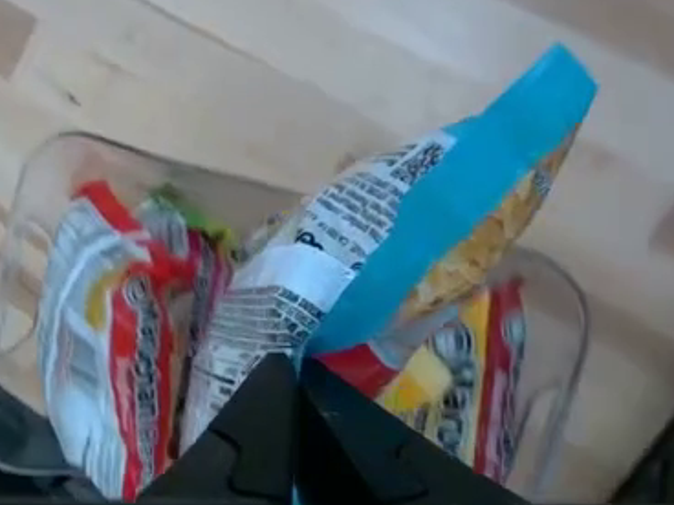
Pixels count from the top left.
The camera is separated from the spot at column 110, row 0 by 37.3 cm.
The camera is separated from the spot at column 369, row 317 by 10.9 cm.
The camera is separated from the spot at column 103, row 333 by 23.2 cm.
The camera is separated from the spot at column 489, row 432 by 26.3 cm.
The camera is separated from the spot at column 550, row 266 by 34.1 cm.
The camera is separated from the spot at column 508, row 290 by 26.8 cm.
